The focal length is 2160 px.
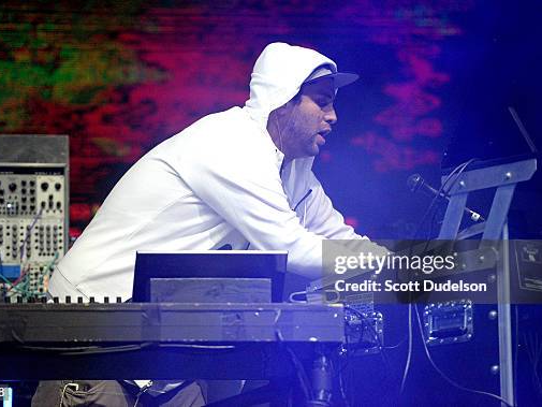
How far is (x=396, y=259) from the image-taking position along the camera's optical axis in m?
5.96

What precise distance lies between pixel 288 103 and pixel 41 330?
298cm

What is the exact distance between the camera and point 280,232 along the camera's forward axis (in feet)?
20.3

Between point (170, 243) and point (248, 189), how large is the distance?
1.11ft

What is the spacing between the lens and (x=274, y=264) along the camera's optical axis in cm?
479

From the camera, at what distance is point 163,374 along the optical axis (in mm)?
4913

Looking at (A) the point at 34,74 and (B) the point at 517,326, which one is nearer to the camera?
(B) the point at 517,326

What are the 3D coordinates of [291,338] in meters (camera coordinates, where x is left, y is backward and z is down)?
(-0.04, -4.47, 0.28)

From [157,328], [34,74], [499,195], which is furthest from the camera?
[34,74]

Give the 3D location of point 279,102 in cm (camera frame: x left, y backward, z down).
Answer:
(-3, -720, -34)

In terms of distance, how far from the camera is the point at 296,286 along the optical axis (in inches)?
288

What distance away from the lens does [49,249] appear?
29.9ft

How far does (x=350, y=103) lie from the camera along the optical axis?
35.2 ft

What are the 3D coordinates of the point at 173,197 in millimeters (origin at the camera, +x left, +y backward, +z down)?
(293, -6468, -19)

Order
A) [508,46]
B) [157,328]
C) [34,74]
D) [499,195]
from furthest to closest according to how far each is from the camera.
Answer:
[34,74]
[508,46]
[499,195]
[157,328]

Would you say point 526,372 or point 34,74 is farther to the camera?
point 34,74

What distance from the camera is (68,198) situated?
363 inches

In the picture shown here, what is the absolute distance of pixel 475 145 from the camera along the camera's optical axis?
686cm

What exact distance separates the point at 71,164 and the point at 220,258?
5.96 metres

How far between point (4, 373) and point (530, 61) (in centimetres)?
308

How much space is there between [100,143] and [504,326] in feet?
16.3

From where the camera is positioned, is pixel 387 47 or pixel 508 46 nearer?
pixel 508 46

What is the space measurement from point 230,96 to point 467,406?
4812 millimetres
